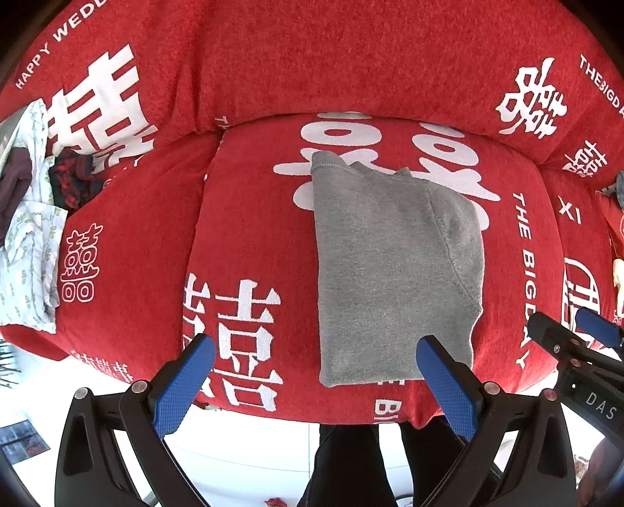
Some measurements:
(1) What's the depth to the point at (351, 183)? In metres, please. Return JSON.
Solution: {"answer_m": 0.293}
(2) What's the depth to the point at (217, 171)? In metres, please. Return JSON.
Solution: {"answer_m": 0.391}
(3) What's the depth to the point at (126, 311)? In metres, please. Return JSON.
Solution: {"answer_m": 0.332}
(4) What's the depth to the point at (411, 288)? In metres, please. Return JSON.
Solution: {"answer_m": 0.263}
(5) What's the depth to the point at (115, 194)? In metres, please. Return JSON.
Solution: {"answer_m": 0.366}
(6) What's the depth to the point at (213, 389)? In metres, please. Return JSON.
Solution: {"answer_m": 0.327}
